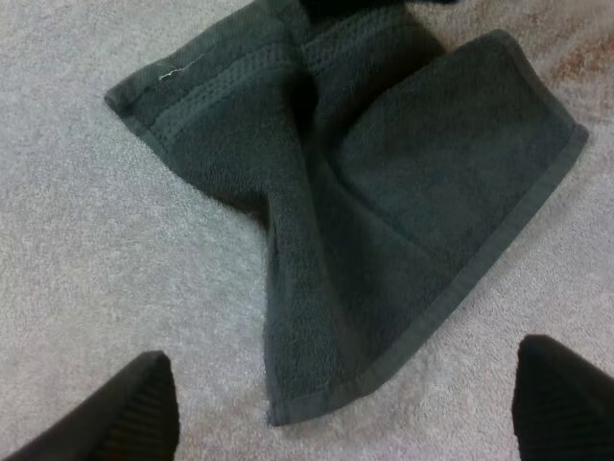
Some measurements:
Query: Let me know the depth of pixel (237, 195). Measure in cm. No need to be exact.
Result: 36 cm
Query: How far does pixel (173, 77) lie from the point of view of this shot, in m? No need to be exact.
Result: 0.39 m
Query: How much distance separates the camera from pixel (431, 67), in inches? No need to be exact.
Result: 15 in
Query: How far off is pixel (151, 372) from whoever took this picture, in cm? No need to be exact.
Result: 9 cm
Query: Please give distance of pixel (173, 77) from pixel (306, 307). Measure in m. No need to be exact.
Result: 0.18 m
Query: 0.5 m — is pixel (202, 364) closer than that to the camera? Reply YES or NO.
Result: YES
